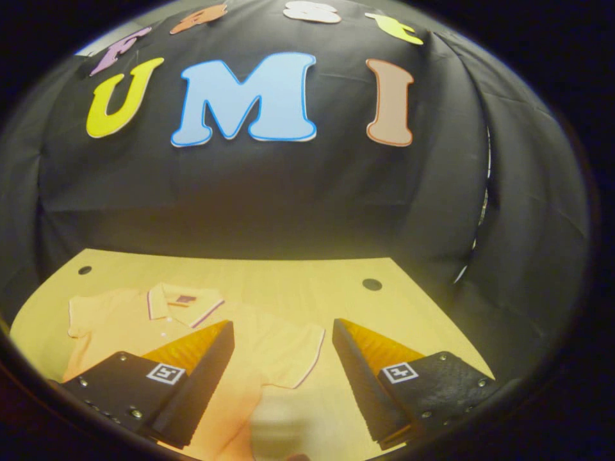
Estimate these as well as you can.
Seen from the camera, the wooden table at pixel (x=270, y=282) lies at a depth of 474mm.
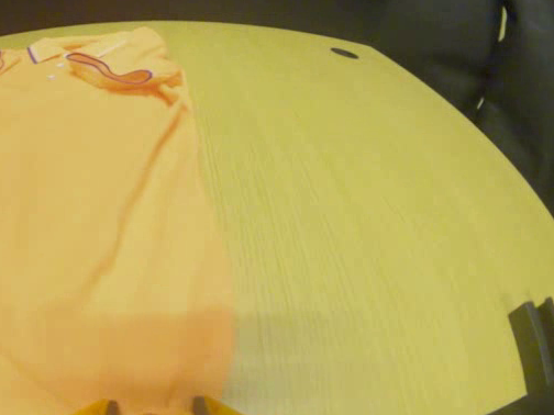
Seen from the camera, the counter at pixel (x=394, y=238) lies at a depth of 243mm.
